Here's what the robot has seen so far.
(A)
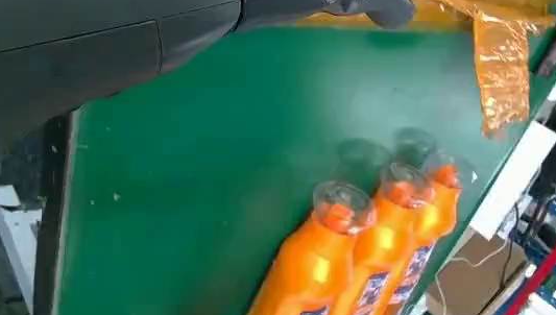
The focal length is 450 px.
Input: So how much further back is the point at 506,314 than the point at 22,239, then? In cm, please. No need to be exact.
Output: 134 cm
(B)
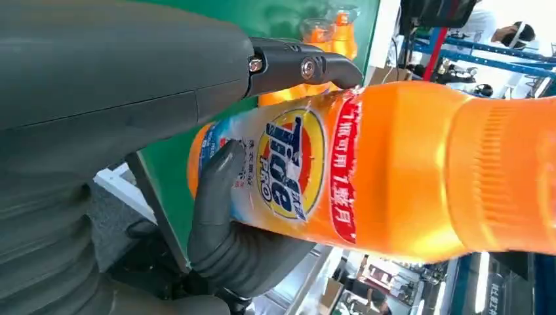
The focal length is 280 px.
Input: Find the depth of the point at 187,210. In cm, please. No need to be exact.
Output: 40 cm
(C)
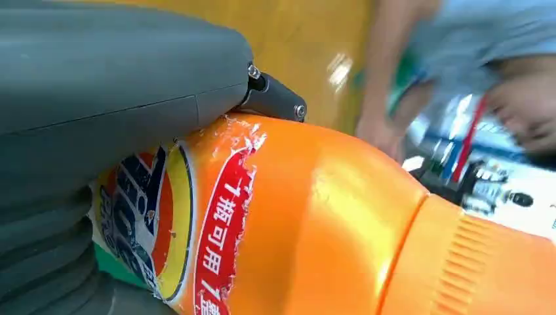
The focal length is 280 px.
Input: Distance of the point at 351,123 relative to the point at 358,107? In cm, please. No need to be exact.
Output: 4 cm
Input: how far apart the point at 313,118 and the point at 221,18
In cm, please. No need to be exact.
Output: 26 cm
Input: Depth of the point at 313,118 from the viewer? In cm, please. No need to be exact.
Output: 52 cm
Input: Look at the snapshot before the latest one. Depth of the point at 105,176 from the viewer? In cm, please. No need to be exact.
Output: 93 cm
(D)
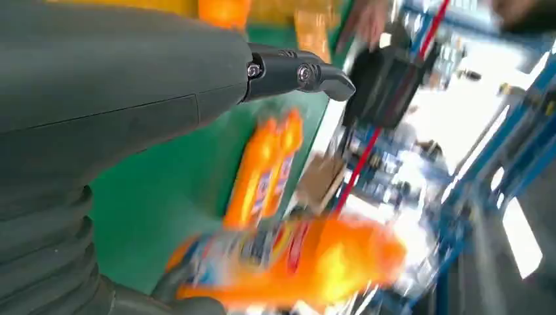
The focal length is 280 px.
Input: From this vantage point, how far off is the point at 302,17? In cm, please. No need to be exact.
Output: 48 cm
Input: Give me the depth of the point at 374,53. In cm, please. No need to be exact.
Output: 93 cm
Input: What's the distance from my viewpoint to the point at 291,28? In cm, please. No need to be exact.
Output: 52 cm
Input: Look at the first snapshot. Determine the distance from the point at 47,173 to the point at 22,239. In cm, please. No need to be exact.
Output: 81 cm
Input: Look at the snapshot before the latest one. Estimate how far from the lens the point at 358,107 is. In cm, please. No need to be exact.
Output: 66 cm
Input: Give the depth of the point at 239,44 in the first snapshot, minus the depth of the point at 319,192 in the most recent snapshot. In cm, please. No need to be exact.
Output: -84 cm
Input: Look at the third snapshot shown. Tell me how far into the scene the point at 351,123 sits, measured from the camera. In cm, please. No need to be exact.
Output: 66 cm
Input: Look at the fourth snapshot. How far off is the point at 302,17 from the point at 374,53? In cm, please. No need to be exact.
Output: 54 cm
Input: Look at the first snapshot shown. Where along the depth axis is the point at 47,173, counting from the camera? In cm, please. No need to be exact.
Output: 26 cm
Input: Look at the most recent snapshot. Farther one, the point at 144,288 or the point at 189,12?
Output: the point at 144,288
